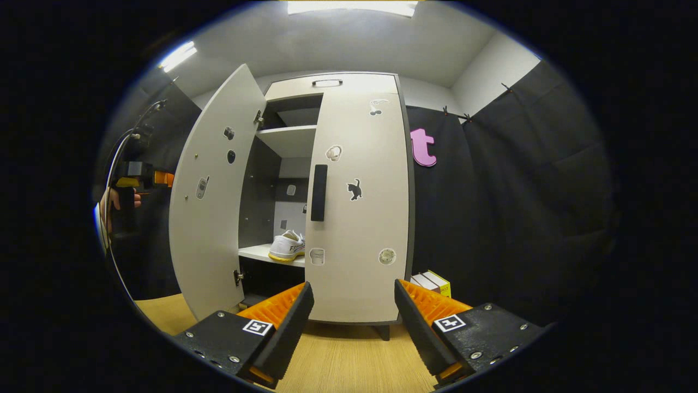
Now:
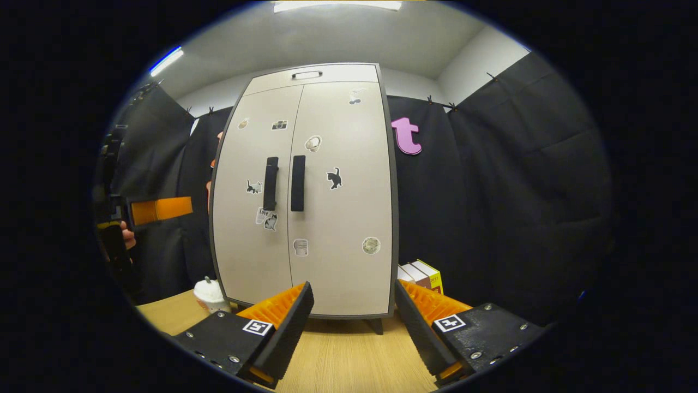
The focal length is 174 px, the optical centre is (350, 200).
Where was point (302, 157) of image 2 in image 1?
[324, 166]
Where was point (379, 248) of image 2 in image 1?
[395, 259]
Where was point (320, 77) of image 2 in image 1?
[340, 86]
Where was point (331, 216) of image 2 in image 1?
[350, 226]
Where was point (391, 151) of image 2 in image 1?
[410, 162]
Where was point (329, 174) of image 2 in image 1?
[350, 186]
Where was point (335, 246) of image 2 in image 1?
[352, 256]
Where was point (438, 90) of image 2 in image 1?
[453, 100]
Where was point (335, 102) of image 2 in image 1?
[356, 113]
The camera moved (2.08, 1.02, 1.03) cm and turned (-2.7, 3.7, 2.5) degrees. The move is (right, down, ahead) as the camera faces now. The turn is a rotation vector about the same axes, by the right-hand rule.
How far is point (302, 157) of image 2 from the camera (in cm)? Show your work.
In image 1: (324, 166)
Lens distortion: too large to triangulate
Depth ≈ 38.9 cm
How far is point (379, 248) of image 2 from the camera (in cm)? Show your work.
In image 1: (395, 259)
Lens distortion: too large to triangulate
Depth ≈ 41.3 cm
